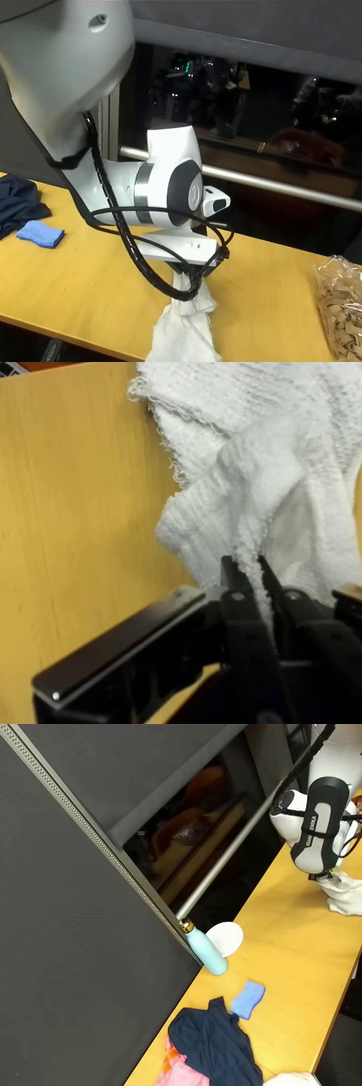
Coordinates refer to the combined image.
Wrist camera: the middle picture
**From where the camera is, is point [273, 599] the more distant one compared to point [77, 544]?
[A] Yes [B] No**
[B] No

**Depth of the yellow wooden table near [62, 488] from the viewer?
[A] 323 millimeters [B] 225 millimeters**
[A] 323 millimeters

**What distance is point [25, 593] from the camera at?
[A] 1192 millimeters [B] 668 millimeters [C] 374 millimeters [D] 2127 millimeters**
[C] 374 millimeters

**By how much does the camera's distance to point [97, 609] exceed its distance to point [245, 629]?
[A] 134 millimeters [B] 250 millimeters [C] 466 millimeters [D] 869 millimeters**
[B] 250 millimeters

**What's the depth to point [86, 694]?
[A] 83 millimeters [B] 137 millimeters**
[A] 83 millimeters

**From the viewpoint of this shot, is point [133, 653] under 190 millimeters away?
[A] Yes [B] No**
[A] Yes

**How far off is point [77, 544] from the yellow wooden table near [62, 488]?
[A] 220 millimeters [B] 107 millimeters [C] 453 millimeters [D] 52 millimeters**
[D] 52 millimeters

